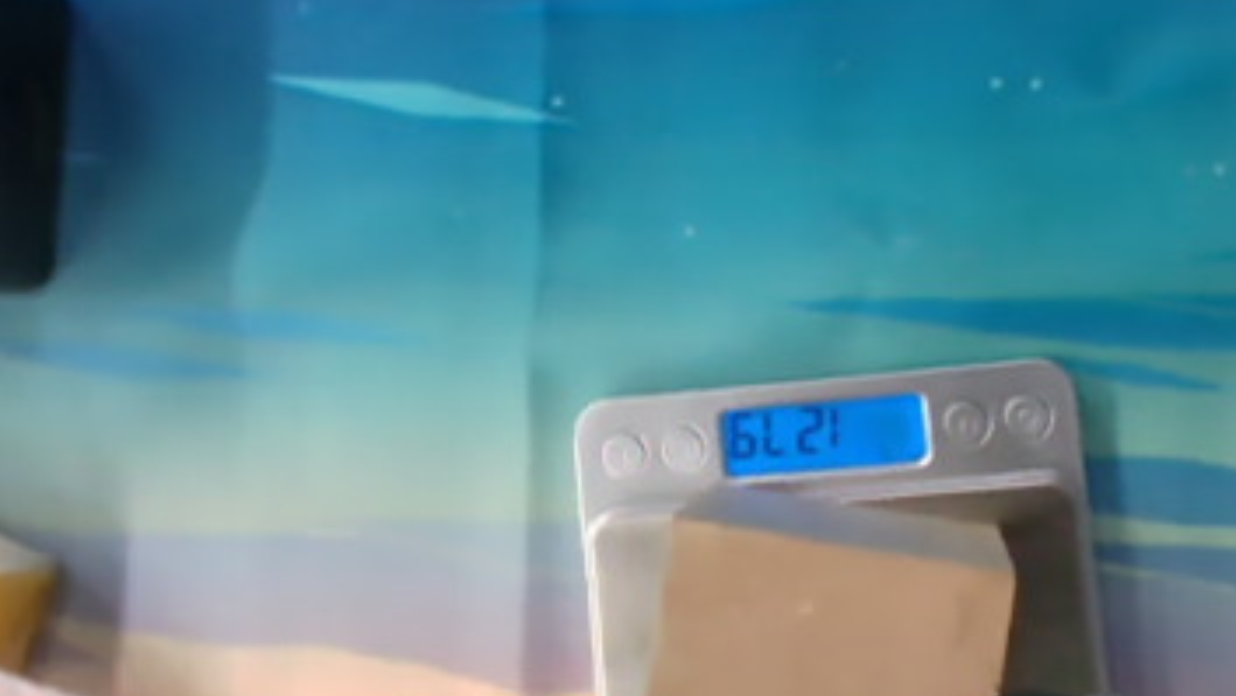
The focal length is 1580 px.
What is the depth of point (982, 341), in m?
0.337
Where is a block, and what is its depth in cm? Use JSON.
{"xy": [835, 603], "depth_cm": 27.2}
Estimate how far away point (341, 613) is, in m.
0.347
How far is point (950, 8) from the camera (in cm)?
34.0
